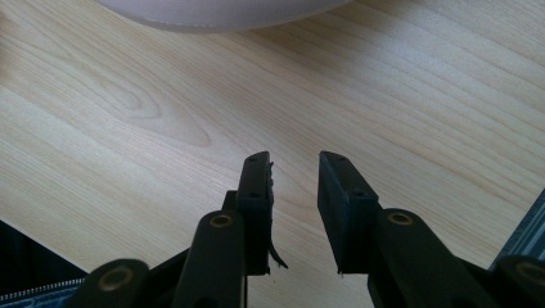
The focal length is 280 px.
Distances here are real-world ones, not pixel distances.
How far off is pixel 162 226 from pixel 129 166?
0.04 m

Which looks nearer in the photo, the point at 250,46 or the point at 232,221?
the point at 232,221

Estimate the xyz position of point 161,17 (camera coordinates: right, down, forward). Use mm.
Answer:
(-34, -42, 85)

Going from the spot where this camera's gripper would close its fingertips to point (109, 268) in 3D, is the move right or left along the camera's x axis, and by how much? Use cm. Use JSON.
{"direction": "left", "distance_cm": 4.3}

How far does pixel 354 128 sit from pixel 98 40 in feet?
0.56

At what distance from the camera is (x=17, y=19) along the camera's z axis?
7.06 inches

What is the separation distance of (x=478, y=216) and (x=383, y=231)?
138 millimetres

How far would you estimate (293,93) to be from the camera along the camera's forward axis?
0.551 ft

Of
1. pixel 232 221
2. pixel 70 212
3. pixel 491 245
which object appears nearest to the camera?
pixel 232 221

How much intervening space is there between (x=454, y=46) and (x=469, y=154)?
2.47 inches

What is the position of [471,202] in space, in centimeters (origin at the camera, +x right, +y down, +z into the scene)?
(11.7, 2.9, 16.4)

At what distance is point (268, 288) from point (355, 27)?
16.9 cm

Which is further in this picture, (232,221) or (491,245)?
(491,245)

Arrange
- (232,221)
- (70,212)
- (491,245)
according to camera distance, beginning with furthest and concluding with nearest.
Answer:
(70,212), (491,245), (232,221)

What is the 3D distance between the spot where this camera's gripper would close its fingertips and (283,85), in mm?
73

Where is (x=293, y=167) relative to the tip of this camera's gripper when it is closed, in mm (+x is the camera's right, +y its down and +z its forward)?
(4, 2, 59)

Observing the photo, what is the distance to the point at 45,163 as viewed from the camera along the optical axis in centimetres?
18.5

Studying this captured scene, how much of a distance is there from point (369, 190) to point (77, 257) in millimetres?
204

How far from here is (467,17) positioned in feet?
0.51

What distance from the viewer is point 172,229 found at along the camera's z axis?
181mm

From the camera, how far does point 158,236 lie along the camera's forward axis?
182 millimetres

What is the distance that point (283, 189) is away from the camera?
0.17 m

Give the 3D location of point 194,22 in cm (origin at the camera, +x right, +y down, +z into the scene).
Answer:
(-2.3, -3.9, 8.3)

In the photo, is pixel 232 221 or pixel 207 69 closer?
pixel 232 221

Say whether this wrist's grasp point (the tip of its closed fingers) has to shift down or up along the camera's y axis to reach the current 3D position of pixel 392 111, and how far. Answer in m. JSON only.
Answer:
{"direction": "up", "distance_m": 0.032}

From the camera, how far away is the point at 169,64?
0.17m

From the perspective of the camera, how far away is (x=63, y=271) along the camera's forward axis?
0.19 meters
